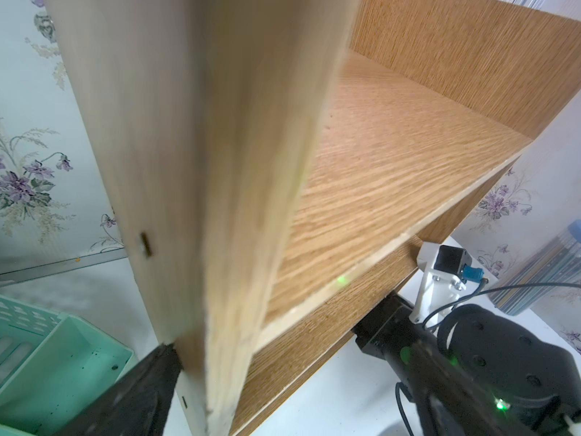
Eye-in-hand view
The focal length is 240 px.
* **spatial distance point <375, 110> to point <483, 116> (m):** 0.14
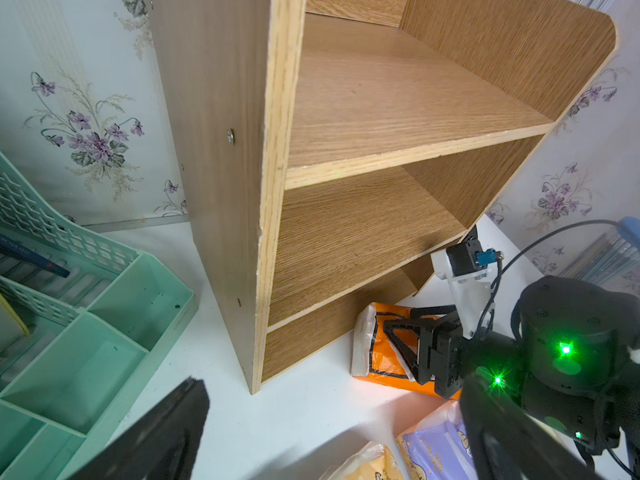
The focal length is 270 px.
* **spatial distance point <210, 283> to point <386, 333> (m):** 0.27
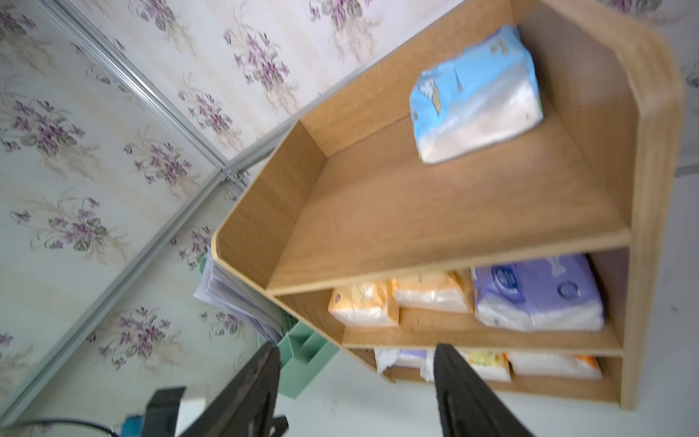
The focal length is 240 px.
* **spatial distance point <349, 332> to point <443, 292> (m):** 0.16
